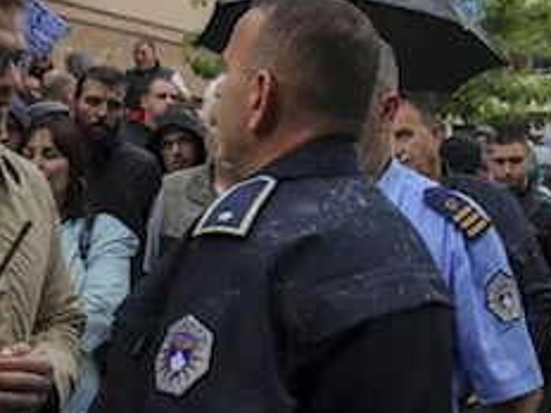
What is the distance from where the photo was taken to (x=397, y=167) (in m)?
3.90

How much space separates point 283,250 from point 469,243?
1556 mm

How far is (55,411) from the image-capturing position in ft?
9.32

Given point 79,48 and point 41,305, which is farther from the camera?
point 79,48

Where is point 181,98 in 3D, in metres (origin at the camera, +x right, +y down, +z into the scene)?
(-0.71, -0.82, 8.41)

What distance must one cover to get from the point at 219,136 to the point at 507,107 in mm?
17324

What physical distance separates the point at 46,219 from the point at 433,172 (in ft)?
7.38

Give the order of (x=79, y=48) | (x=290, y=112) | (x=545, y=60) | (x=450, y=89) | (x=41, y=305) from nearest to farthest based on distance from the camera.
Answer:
(x=290, y=112)
(x=41, y=305)
(x=450, y=89)
(x=79, y=48)
(x=545, y=60)

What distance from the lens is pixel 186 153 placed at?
6.49 m

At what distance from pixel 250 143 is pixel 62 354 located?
33.5 inches

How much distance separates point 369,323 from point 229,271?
287 millimetres

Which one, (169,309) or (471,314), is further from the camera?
(471,314)

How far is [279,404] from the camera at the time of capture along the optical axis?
6.78 feet

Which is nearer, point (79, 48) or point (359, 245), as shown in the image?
point (359, 245)

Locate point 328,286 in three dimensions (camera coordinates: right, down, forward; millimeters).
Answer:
(101, 153, 2188)

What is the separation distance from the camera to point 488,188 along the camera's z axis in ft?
18.3

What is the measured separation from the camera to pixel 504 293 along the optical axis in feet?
11.6

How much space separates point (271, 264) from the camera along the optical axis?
217cm

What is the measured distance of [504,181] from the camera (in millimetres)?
7855

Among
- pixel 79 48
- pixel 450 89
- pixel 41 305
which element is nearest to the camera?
pixel 41 305

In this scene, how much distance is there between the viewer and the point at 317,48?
2.47 metres

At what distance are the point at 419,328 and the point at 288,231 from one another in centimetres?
32

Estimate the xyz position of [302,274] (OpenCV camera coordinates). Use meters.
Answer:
(0.05, 0.13, 2.19)
